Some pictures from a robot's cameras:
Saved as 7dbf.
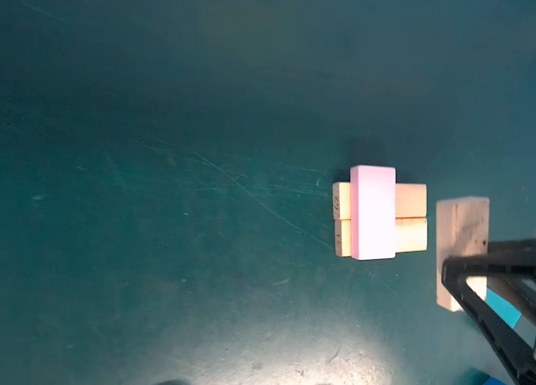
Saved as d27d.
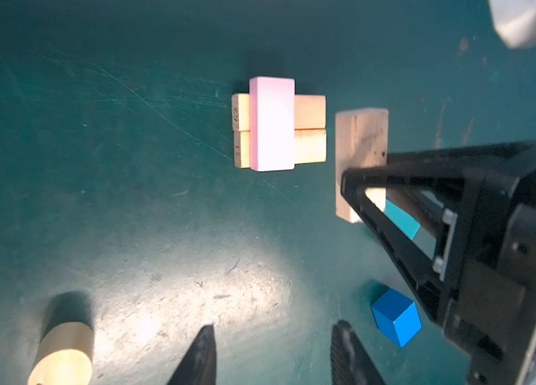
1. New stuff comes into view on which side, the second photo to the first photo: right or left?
left
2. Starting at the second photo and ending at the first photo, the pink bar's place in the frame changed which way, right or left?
right
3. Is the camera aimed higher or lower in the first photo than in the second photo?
higher
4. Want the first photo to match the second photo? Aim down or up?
down
